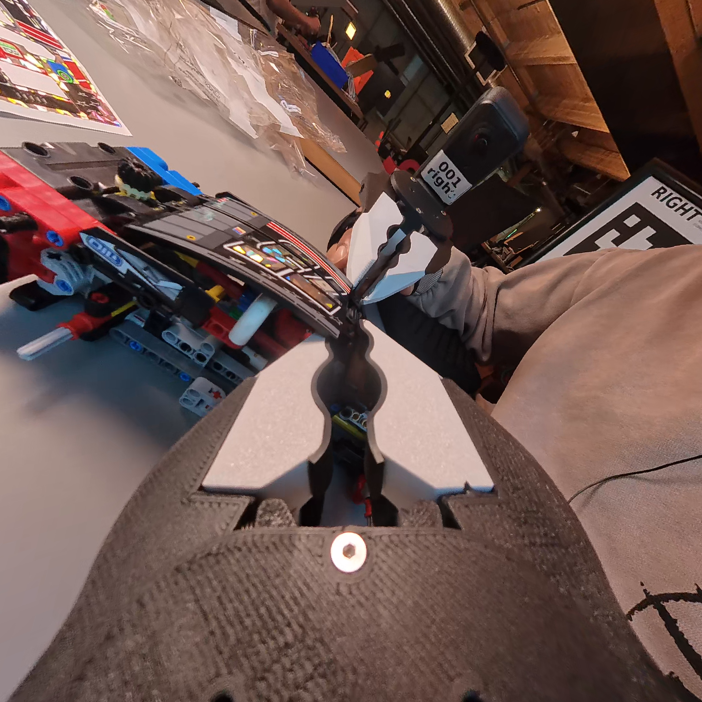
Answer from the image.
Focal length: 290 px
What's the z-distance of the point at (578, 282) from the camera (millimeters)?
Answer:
377 millimeters.
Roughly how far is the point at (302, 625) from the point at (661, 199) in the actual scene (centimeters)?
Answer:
88.9 centimeters.
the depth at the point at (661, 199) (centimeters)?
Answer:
58.2 centimeters.
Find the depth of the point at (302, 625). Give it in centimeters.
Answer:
4.2 centimeters.
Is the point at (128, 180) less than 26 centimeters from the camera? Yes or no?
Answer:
Yes.
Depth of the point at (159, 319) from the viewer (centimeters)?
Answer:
12.8 centimeters.
